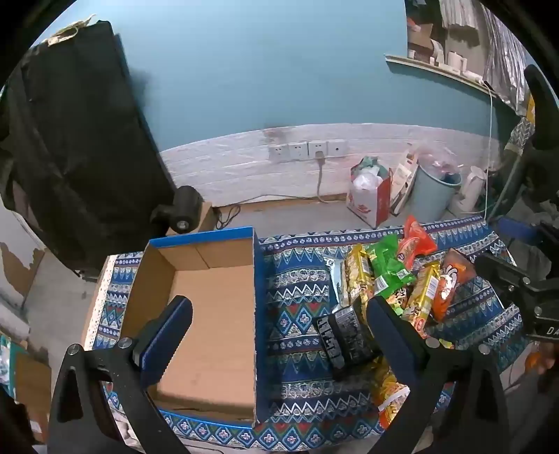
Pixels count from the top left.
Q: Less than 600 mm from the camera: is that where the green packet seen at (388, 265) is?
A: yes
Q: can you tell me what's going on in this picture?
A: a black gripper is over a surface covered with a blue patterned cloth, with an empty blue-edged box on the left and a pile of colourful packets on the right.
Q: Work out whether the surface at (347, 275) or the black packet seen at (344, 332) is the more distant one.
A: the surface at (347, 275)
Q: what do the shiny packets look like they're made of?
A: they look like thin plastic or foil wrapping.
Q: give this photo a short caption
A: colourful packets beside an empty box on a patterned cloth.
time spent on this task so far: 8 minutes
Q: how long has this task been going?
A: it's been going for 8 minutes.
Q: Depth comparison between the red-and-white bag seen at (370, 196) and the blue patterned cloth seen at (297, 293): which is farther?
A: the red-and-white bag
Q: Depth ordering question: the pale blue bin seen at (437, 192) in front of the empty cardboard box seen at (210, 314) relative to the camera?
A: no
